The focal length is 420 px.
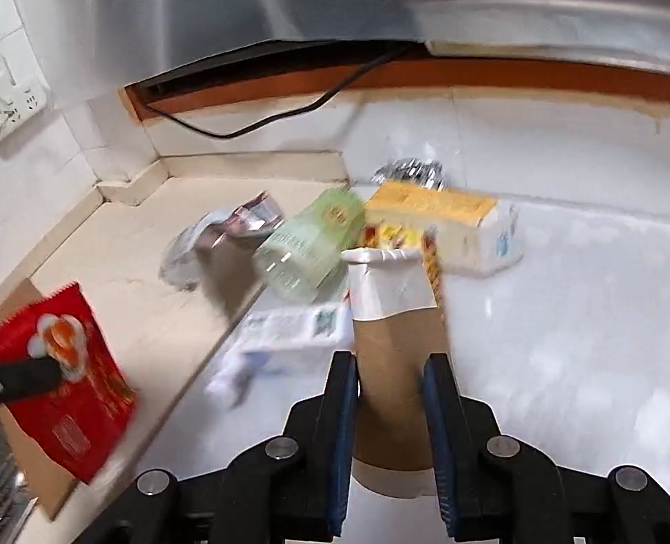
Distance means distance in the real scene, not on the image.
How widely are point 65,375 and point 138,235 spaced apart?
0.41 metres

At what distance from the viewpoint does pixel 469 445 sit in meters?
0.08

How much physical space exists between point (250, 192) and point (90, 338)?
360mm

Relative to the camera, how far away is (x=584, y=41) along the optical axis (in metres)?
0.21

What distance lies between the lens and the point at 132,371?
0.37 meters

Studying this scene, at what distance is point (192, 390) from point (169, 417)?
0.103 ft

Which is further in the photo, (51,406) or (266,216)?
(266,216)

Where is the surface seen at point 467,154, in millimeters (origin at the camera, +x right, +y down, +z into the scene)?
(125, -113, 382)

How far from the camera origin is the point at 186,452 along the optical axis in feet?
0.96

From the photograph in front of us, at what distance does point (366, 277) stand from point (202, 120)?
0.49m

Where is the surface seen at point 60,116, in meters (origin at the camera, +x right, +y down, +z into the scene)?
(-0.521, -0.280, 0.631)

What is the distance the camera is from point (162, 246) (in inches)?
20.46

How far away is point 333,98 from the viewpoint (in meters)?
0.42

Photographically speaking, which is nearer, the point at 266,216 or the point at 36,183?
the point at 266,216

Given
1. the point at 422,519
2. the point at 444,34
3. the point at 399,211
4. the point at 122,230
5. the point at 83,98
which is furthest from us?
the point at 122,230

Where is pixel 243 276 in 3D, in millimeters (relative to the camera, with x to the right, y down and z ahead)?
(-82, 4, 374)

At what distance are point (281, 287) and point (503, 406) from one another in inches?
7.71

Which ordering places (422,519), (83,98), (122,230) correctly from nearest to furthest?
(422,519), (83,98), (122,230)

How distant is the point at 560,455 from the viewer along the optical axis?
211 mm

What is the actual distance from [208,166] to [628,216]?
0.55 metres

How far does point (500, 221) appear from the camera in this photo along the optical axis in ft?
0.99

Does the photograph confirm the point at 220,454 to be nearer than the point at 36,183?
Yes

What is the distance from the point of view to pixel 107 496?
0.28m
